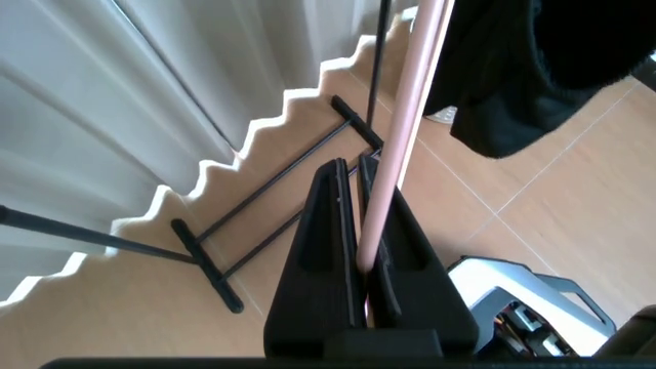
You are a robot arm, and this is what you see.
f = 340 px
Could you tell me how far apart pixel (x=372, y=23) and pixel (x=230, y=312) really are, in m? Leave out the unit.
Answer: 1.194
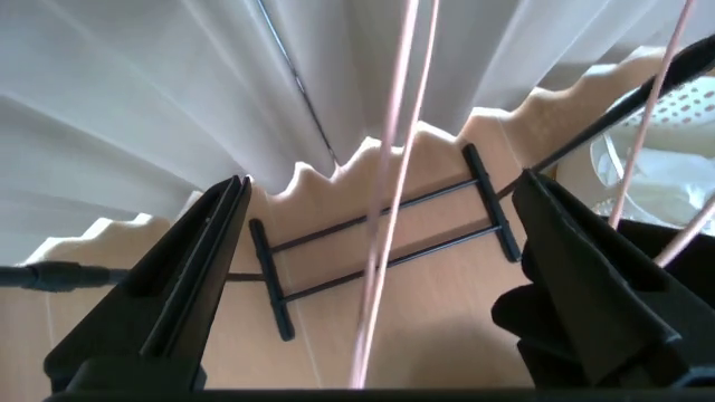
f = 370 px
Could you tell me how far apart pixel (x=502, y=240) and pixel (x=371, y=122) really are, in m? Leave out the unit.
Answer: 0.556
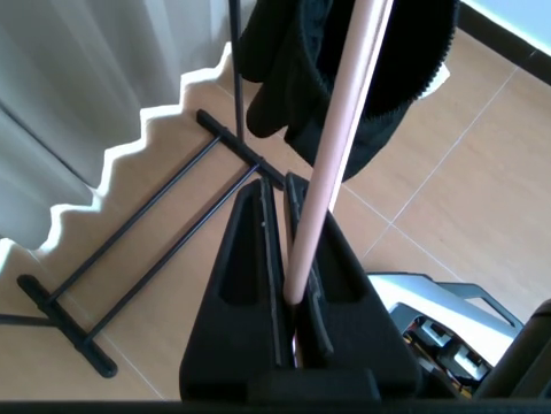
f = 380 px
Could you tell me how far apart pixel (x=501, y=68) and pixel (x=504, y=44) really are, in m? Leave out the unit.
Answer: 0.088
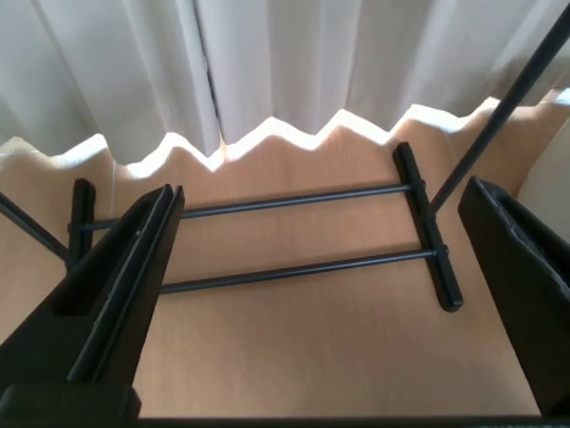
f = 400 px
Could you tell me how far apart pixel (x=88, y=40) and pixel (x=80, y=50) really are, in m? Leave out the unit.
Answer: 0.021
